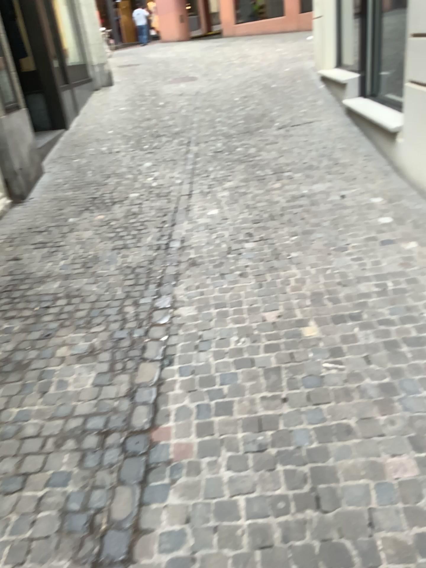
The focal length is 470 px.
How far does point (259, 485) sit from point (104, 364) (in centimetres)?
120

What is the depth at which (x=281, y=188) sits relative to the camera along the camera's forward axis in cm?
491

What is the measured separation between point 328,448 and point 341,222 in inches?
94.9

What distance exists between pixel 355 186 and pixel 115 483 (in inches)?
150

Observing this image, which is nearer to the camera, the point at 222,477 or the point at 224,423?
the point at 222,477

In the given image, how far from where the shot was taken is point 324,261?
3320 mm

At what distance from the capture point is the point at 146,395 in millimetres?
2348

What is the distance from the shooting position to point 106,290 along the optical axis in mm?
3428

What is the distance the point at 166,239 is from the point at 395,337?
2.26m

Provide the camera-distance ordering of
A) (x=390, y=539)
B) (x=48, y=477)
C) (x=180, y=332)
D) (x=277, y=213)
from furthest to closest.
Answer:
(x=277, y=213), (x=180, y=332), (x=48, y=477), (x=390, y=539)

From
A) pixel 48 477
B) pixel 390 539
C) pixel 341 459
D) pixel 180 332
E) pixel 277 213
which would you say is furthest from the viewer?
pixel 277 213

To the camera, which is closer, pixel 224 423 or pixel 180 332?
pixel 224 423

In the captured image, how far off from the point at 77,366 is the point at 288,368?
3.88 ft

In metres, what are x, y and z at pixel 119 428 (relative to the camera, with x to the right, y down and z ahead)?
(-0.43, 0.70, 2.17)

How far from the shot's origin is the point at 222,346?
263 centimetres

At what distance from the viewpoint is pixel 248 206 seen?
4562mm

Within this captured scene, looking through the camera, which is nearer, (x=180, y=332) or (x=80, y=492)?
(x=80, y=492)

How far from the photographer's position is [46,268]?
3.91m

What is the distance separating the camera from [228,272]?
11.2ft

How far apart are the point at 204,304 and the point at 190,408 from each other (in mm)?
963

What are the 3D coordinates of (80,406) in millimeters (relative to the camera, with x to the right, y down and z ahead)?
(-662, 643, 2340)

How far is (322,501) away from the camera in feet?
5.52

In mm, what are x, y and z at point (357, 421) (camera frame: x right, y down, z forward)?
(618, 612, 1986)
